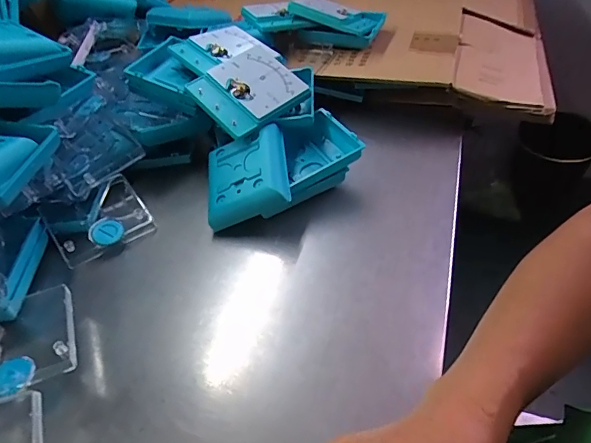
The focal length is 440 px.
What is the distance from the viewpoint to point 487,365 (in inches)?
10.11

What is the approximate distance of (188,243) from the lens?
0.47 meters

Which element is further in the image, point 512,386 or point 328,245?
point 328,245

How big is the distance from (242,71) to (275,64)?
42 millimetres

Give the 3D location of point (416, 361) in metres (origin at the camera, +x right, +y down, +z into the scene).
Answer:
(0.097, 0.112, 0.353)

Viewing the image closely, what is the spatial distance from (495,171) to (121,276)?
1.24 m

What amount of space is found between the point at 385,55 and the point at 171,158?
1.036ft

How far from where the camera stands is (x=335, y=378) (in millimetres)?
348

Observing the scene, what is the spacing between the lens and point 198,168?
0.56m

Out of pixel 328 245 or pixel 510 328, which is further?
pixel 328 245

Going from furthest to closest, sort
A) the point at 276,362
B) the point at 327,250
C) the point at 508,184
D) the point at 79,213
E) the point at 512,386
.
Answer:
the point at 508,184 > the point at 79,213 > the point at 327,250 > the point at 276,362 > the point at 512,386

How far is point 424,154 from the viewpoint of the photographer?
532mm

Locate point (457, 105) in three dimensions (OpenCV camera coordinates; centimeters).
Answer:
(21.8, -15.6, 59.1)

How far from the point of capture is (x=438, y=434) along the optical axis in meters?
0.23

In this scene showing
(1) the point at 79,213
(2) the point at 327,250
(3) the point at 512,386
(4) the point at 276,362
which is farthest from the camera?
(1) the point at 79,213

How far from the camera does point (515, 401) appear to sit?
0.24m

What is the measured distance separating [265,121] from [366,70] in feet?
0.60

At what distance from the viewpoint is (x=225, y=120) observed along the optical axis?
0.49 metres

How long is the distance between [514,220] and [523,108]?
1.01 meters

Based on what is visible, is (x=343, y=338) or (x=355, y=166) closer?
(x=343, y=338)

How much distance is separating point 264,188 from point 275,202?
0.060 ft

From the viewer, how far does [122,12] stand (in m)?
0.64

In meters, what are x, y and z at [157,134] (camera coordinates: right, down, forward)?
(-0.161, -0.101, 0.514)
